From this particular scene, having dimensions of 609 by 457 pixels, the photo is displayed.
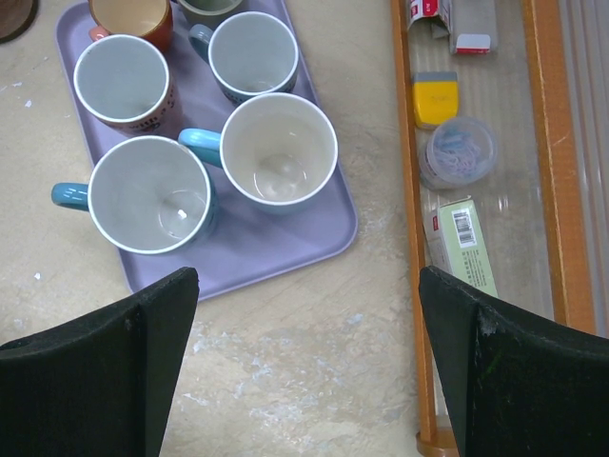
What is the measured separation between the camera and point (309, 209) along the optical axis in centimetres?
36.3

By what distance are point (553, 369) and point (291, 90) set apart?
289 millimetres

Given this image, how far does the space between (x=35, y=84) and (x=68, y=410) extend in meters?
0.402

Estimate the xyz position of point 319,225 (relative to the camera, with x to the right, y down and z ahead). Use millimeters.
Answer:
(8, -8, 363)

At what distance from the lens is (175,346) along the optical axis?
12.5 centimetres

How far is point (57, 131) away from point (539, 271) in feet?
1.627

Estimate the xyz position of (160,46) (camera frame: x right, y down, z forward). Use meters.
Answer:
(-0.138, -0.171, 0.339)

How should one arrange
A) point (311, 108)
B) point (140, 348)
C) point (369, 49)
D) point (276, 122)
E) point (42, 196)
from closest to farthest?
point (140, 348) → point (311, 108) → point (276, 122) → point (42, 196) → point (369, 49)

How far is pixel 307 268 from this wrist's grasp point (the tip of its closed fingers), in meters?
0.212

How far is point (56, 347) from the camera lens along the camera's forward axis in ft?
0.234

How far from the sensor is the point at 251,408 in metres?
0.345

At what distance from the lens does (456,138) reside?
0.345 m

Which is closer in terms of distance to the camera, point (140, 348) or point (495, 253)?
point (140, 348)

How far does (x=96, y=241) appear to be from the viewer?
347 millimetres

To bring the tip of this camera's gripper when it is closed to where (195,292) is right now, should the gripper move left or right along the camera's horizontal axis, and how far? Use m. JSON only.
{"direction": "left", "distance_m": 0.045}

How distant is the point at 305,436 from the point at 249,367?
0.274ft

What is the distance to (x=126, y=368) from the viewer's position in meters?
0.092

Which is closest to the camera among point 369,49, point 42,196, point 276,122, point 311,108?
point 311,108

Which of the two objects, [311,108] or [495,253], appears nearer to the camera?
[311,108]

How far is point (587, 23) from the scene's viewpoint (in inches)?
13.59

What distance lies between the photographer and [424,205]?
1.209 ft

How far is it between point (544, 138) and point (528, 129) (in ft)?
0.648

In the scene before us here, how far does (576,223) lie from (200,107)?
325 mm

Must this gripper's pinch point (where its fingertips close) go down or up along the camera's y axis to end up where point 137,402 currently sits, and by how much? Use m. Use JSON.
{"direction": "down", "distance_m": 0.029}

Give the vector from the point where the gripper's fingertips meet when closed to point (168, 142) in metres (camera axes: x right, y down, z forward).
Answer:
(-0.096, -0.078, 0.105)

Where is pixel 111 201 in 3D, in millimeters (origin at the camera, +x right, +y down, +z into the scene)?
(-141, -23, 263)

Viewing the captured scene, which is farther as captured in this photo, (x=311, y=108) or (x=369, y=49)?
(x=369, y=49)
